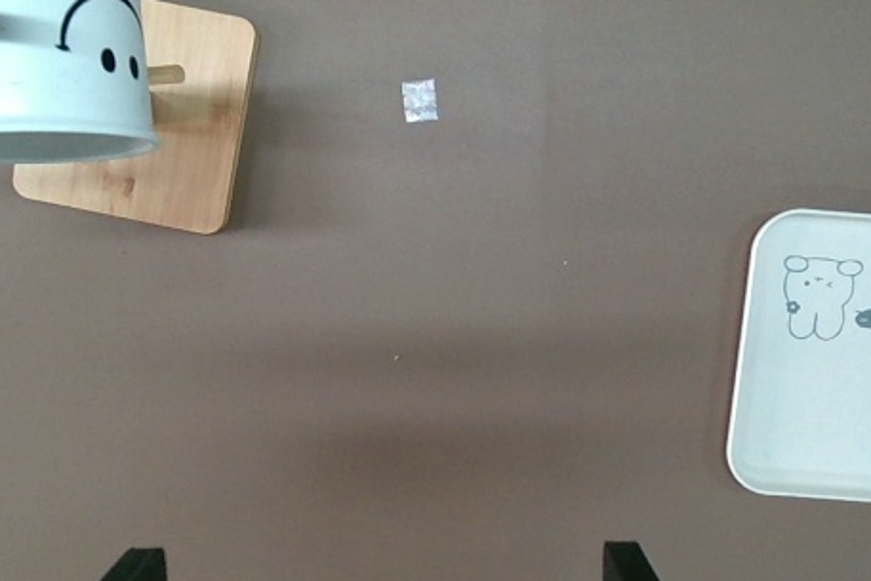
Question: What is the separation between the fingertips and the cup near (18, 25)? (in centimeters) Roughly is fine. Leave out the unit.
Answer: 23

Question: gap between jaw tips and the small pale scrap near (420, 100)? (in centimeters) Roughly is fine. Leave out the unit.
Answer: 43

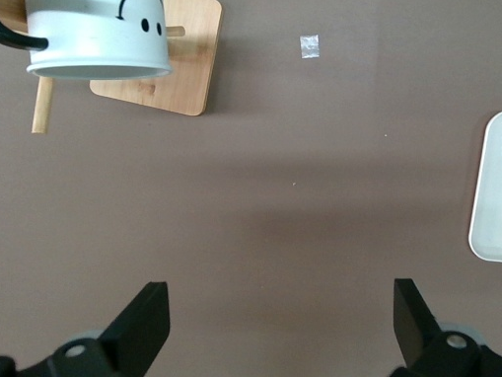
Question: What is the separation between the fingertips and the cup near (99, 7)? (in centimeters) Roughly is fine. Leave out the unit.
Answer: 21

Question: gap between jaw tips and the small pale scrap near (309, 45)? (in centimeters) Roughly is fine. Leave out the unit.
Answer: 41

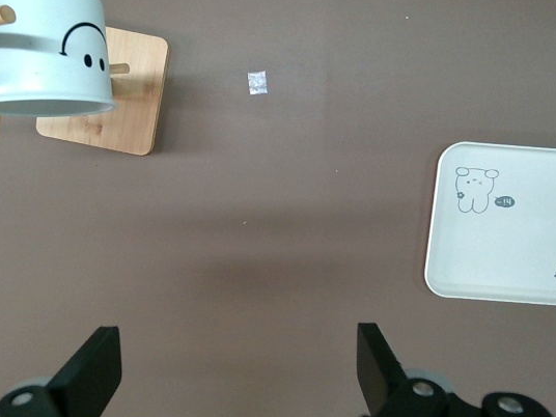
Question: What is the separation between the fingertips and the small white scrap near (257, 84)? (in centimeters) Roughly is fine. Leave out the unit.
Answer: 43

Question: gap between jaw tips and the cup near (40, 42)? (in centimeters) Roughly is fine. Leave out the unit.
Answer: 23

